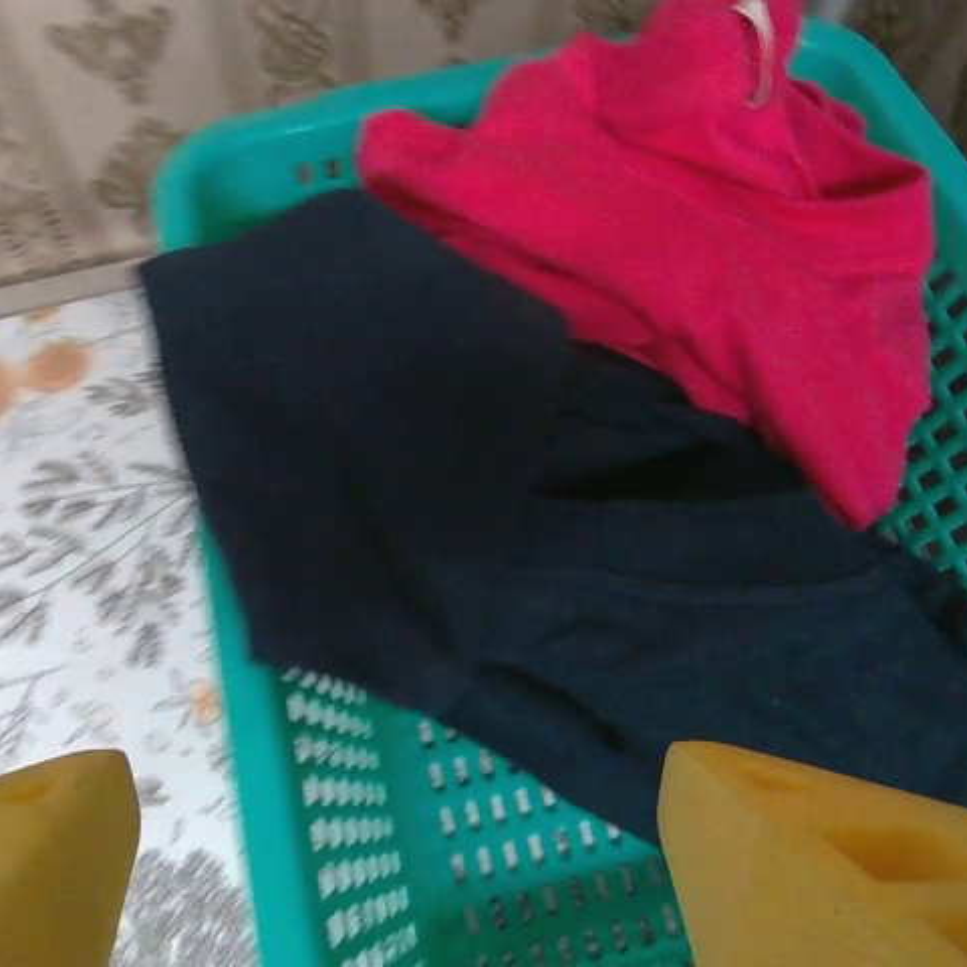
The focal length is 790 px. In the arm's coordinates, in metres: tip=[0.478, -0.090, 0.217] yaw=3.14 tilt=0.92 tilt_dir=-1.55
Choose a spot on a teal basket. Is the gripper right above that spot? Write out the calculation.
Teal basket: at (403, 847)
Going straight down, the gripper lands at: (415, 856)
Offset right in the image ≈ -0.004 m
Offset up in the image ≈ 0.003 m
Image right, in the arm's axes = (cos(yaw), sin(yaw)) = (cos(3.14), sin(3.14)) = (-1.000, 0.002)
Image up, in the arm's axes = (-sin(yaw), cos(yaw)) = (-0.002, -1.000)
Move = offset right × image right + offset up × image up = -0.004 × (-1.000, 0.002) + 0.003 × (-0.002, -1.000) = (0.004, -0.003) m
New position = tip + move = (0.478, -0.090) + (0.004, -0.003) = (0.482, -0.093) m
Length of the move = √(0.004² + (-0.003)²) = 0.005 m
Lined up (within 0.02 m)? 0.005 < 0.02, so yes
